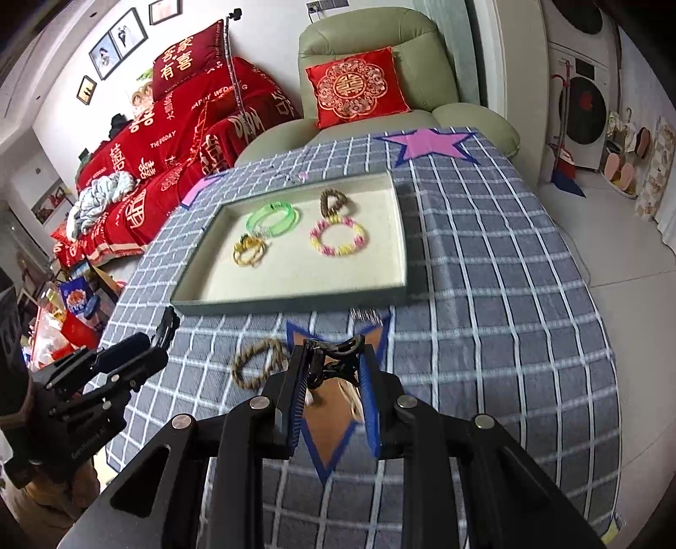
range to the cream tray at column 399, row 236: 0.277 m
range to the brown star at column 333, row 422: 0.196 m
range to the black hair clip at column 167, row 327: 0.174 m
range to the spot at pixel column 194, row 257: 0.347 m
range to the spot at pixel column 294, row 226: 0.361 m
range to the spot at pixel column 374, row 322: 0.243 m
